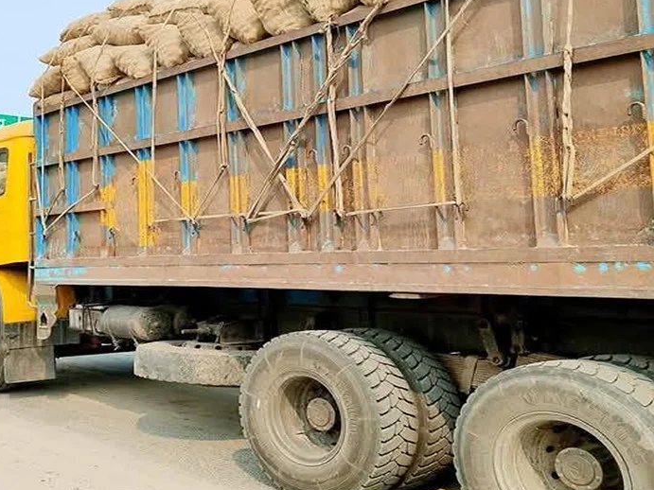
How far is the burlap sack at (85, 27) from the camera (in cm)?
632.4
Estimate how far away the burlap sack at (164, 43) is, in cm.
540.6
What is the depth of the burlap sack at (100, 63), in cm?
588.3
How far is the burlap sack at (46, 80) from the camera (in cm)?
643.8
